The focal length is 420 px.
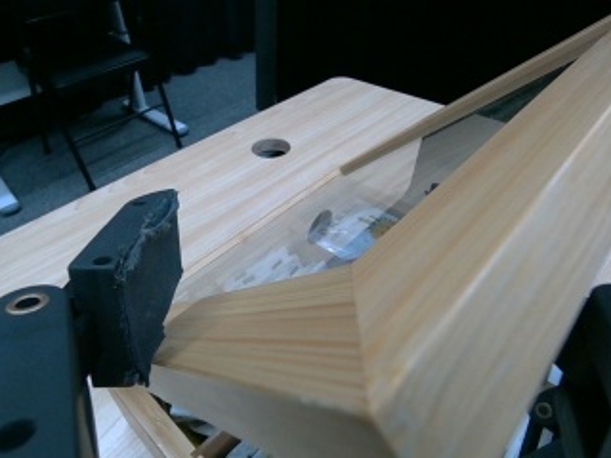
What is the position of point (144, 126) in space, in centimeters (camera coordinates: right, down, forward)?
(-79.0, -50.0, 197.1)

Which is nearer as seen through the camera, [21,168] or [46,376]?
[46,376]

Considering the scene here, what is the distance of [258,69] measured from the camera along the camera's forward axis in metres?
1.46

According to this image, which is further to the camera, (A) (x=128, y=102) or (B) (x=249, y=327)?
(A) (x=128, y=102)

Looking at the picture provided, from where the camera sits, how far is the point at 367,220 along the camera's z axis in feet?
1.01

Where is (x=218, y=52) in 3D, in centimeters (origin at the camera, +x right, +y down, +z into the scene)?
(-54.9, -111.3, 257.0)

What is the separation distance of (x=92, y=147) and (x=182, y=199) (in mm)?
1650

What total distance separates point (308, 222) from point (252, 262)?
0.06 metres

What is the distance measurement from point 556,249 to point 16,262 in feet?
1.42

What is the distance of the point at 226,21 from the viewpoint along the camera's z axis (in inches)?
99.17

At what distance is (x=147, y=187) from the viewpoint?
0.46m

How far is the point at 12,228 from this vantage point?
4.621ft

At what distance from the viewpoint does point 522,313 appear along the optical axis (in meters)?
0.07

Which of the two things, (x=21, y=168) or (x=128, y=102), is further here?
(x=128, y=102)

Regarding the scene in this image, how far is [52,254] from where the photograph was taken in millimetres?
376

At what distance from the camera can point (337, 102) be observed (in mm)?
629

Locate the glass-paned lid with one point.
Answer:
(405, 315)

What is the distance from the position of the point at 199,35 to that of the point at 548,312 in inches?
106.42
